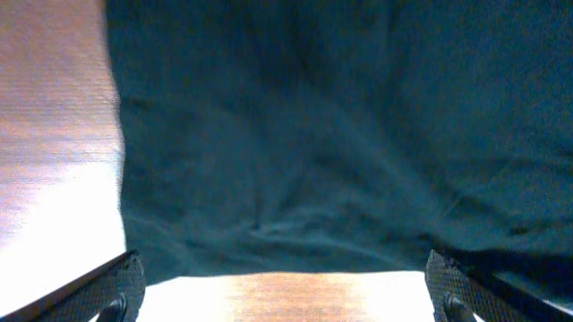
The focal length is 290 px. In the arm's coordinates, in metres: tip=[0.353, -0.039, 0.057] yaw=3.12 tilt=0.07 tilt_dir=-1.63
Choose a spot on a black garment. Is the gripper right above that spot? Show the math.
Black garment: pixel (346, 126)
Where the gripper would land: (285, 179)
Gap right in the image: about 0.030 m
Gap up in the image: about 0.029 m
Image right, in the arm's axes = (cos(yaw), sin(yaw)) = (cos(3.12), sin(3.12)) = (-1.000, 0.022)
Image up, in the arm's axes = (-sin(yaw), cos(yaw)) = (-0.022, -1.000)
Move = gap right * image right + gap up * image up = 0.030 * (-1.000, 0.022) + 0.029 * (-0.022, -1.000) = (-0.031, -0.028) m
Target = tip + move = (0.353, -0.039) + (-0.031, -0.028) = (0.322, -0.067) m
Distance to move = sqrt((-0.031)^2 + (-0.028)^2) = 0.042 m
Lined up (within 0.02 m)? 0.042 >= 0.02, so no
